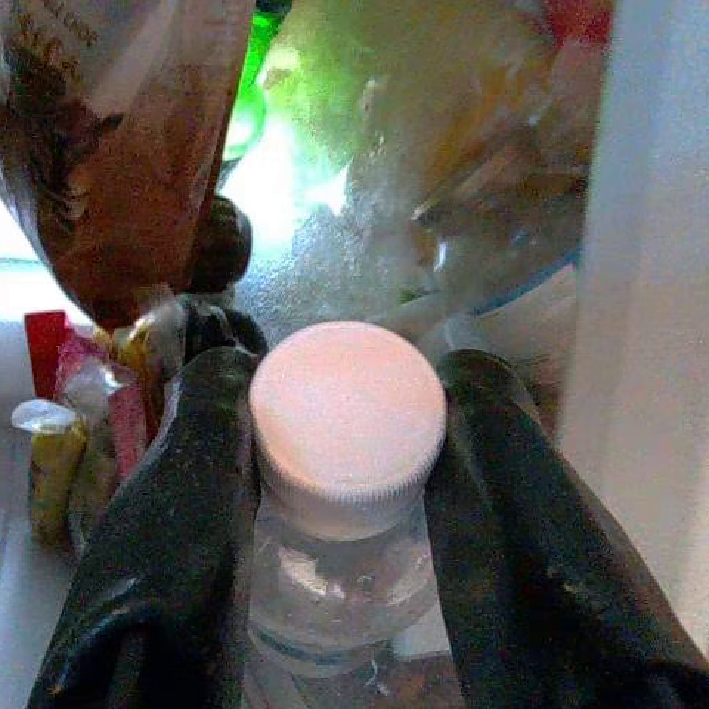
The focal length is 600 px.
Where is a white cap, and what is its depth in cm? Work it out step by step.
Position in the image: (346, 399)
Opposite edges: (335, 323), (369, 536)
Span in pixels = √((369 - 335)² + (536 - 323)²) = 216 px
True span ≈ 3.2 cm
Depth = focal length × true span / span in pixels = 600 × 3.2 / 216 = 8.9 cm
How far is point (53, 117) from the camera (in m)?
0.27
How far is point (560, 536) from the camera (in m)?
0.06
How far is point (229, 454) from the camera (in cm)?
7.2
